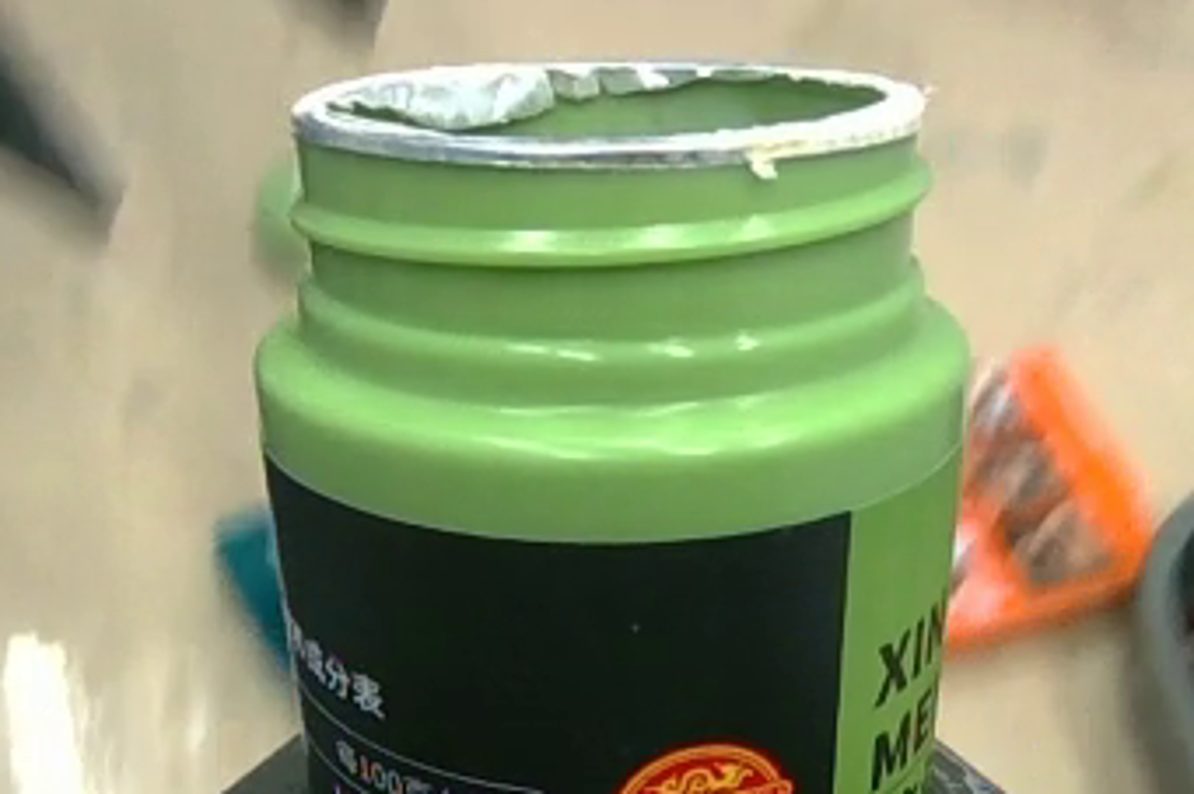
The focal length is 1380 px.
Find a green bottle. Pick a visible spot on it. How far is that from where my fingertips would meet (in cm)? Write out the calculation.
Where the fingertips would meet: at (627, 740), depth: about 14.9 cm
Green bottle: at (607, 386), depth: about 7.8 cm
Forward = object depth - fingertip depth = 7.8 - 14.9 = -7.1 cm
Right of the fingertips: about 0.0 cm
Down from the fingertips: about -2.9 cm
Distance = sqrt(forward^2 + right^2 + down^2) = sqrt((-7.1)^2 + 0.0^2 + (-2.9)^2) = 7.7 cm
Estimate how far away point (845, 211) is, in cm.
7.9
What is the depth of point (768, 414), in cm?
8.0
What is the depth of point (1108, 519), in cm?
48.4
